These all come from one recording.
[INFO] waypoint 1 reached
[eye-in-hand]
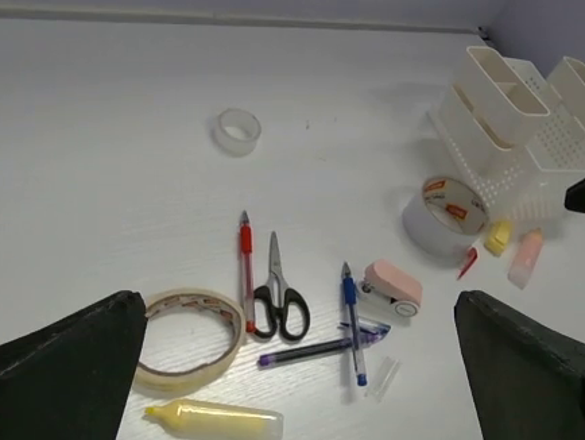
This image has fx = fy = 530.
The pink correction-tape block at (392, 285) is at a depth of 48.2 cm.
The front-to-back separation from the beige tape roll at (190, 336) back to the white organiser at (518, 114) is 10.5 cm.
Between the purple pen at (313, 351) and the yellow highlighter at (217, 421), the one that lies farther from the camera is the purple pen.
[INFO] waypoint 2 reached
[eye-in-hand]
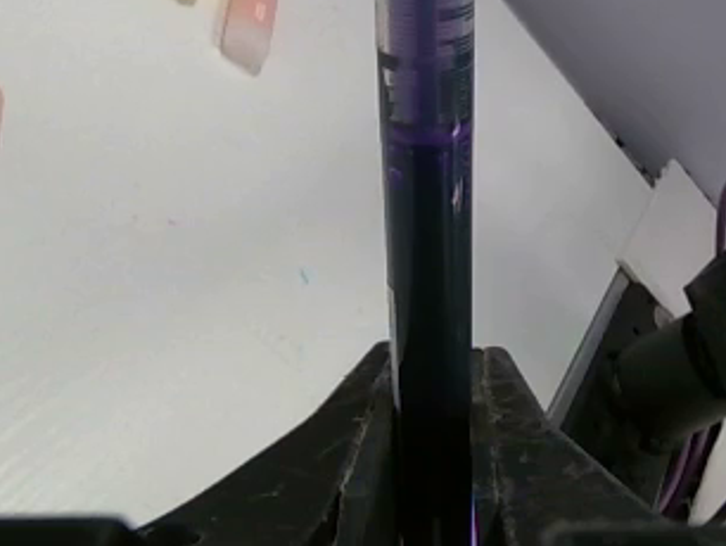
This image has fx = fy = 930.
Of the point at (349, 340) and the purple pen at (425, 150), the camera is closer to the purple pen at (425, 150).
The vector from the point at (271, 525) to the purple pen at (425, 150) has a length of 4.0 cm.
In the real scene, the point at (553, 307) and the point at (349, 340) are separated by 16.9 cm, point to point.
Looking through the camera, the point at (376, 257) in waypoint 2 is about 46.3 cm away.
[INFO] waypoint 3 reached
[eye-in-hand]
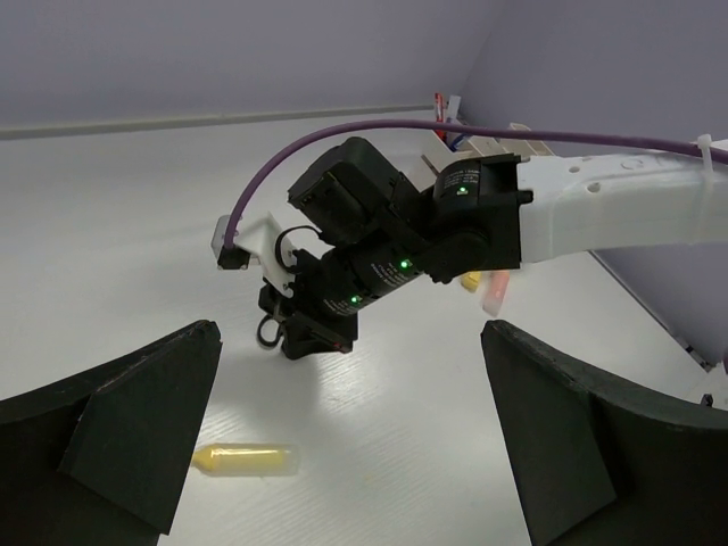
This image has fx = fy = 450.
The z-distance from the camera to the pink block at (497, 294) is 64.3 cm.
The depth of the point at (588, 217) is 28.8 cm.
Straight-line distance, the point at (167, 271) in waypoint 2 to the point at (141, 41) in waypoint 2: 11.9 cm.
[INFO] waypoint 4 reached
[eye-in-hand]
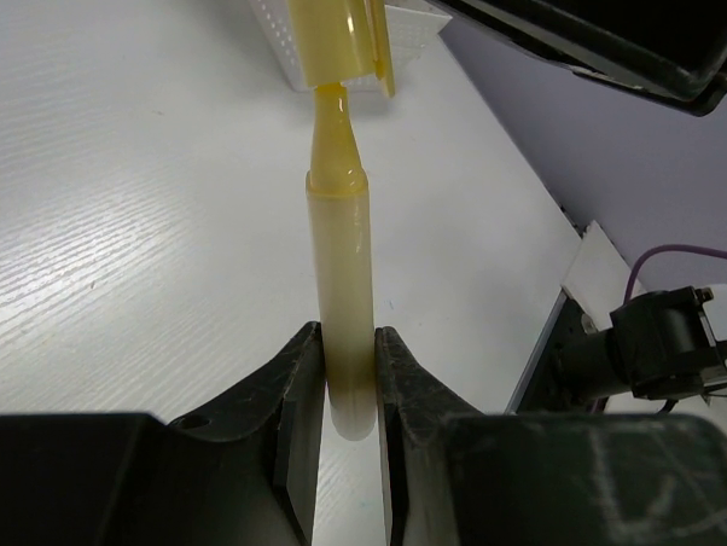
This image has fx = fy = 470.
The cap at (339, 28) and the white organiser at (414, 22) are 34.6 cm apart.
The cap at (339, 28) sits 9.0 cm from the camera.
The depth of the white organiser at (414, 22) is 39.3 cm.
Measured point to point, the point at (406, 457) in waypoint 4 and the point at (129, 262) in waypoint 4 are 27.0 cm apart.
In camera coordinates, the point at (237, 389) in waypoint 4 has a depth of 9.0 cm.
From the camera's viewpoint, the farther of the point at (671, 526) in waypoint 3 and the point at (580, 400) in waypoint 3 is the point at (580, 400) in waypoint 3.
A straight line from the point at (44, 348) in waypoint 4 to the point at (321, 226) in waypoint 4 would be 19.1 cm long.
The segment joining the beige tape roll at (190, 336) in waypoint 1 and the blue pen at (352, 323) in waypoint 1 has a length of 14.3 cm.
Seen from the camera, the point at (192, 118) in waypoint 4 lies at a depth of 33.0 cm.
